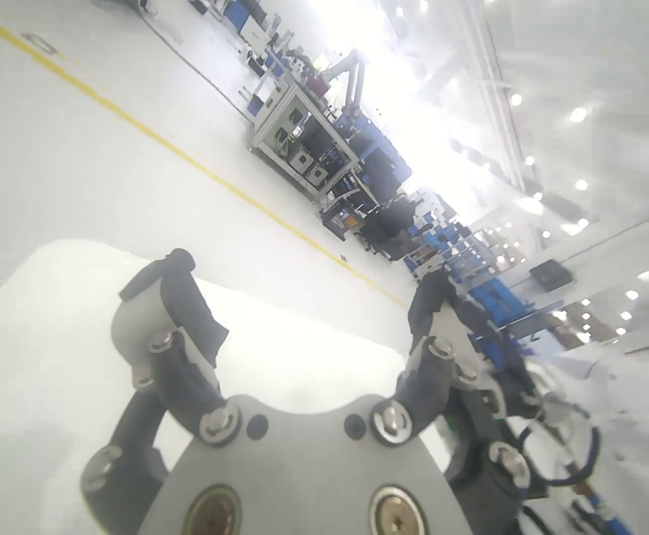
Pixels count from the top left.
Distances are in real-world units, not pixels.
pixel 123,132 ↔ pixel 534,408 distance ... 2.2 m.
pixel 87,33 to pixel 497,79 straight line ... 6.7 m.
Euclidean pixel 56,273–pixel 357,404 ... 0.4 m.
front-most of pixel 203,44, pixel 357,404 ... Pixel 357,404.
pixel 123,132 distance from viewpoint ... 1.5 m.
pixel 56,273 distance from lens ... 0.3 m.
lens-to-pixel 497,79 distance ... 4.7 m.
